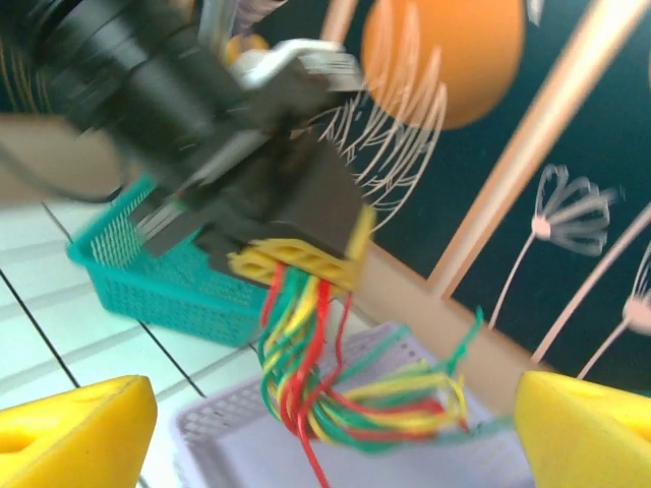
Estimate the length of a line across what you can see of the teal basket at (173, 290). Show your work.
Physical size: about 23.5 cm
Edges: (100, 218), (234, 346)
Size in the image = sqrt((234 - 100)^2 + (346 - 218)^2) = 185 px
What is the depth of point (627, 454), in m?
0.060
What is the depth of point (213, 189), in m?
0.144
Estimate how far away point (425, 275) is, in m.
0.635
